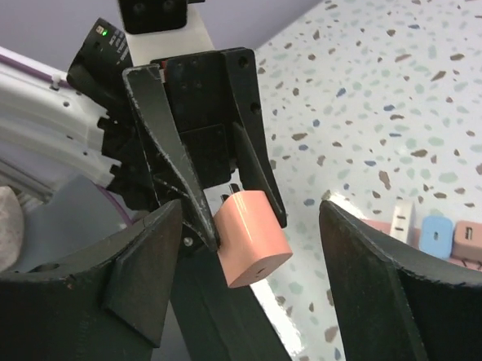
Q1. Would pulling the blue block seen at column 435, row 242 toward the small pink-orange block seen at column 254, row 248 mean dragging it to the left in the image?
A1. Yes

Q2. To push the small pink-orange block seen at column 254, row 248 away from the blue block seen at column 435, row 242, should I put my hand on the left or right side of the small pink-orange block seen at column 254, row 248, as seen from the camera?
A2. Right

